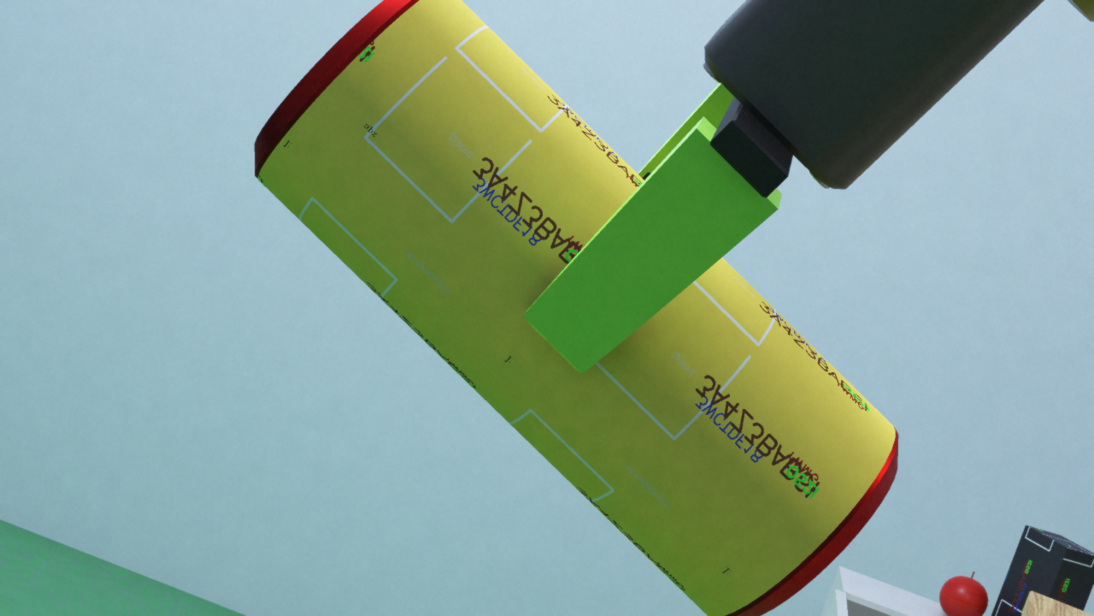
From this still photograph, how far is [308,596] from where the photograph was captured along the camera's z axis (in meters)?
3.547

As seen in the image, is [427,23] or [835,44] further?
[427,23]

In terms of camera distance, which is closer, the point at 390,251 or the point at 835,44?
the point at 835,44

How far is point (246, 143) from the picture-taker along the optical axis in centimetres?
351.9

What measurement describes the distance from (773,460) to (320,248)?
3223 millimetres

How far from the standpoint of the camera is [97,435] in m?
3.590

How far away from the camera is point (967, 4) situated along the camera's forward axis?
29.7cm

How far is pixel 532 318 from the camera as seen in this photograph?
320 mm

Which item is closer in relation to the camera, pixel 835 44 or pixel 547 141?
pixel 835 44

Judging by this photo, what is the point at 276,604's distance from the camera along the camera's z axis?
3.557 metres

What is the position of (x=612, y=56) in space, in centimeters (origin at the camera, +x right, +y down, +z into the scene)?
(12.6, -48.5, 341.5)

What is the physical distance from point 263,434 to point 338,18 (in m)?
0.841

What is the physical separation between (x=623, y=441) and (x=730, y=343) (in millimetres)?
27

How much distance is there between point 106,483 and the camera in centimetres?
359.2

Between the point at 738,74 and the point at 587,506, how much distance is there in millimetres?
3186

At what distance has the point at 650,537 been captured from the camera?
1.115 ft

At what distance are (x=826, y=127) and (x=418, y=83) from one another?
0.075 meters

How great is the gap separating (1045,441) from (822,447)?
123.96 inches

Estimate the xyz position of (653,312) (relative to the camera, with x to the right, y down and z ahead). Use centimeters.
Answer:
(1.9, 0.1, 31.1)

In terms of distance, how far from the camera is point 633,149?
3.418m

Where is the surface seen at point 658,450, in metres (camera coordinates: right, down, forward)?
(0.021, 0.026, 0.328)
